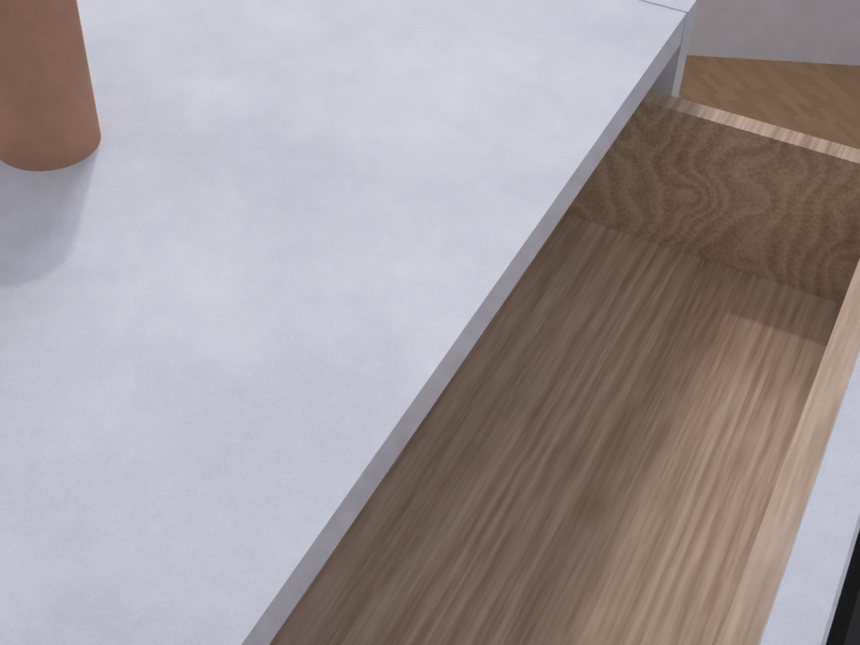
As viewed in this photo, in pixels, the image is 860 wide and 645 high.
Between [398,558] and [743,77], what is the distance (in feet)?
8.692

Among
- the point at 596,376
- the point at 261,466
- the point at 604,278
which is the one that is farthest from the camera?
the point at 604,278

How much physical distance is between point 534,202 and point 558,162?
0.020 m

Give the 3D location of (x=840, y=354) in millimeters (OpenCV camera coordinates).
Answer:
(111, 9, 327)

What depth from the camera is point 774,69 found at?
2838 millimetres

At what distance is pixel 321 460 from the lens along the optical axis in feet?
0.847

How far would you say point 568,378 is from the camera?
39.8cm

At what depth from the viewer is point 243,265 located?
0.995 ft

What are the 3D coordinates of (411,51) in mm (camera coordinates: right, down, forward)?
(-6, -86, 381)

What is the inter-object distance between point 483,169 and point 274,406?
0.104 meters

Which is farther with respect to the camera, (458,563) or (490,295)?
(458,563)

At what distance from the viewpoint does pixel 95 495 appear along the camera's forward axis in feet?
0.818

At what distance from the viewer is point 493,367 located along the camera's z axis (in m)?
0.400

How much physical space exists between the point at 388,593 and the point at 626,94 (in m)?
0.165

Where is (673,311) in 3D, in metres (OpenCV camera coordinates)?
(0.086, -0.004, 0.424)

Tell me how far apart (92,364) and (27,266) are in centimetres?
4.0

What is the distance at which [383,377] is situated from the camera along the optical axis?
27.7cm

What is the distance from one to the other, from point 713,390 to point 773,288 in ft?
0.196

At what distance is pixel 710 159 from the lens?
41.7 cm

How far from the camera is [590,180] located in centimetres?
44.6

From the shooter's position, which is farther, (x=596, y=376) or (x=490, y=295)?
(x=596, y=376)

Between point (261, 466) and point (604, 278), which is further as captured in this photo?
point (604, 278)

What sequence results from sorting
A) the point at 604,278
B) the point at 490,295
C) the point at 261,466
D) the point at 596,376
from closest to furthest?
the point at 261,466
the point at 490,295
the point at 596,376
the point at 604,278
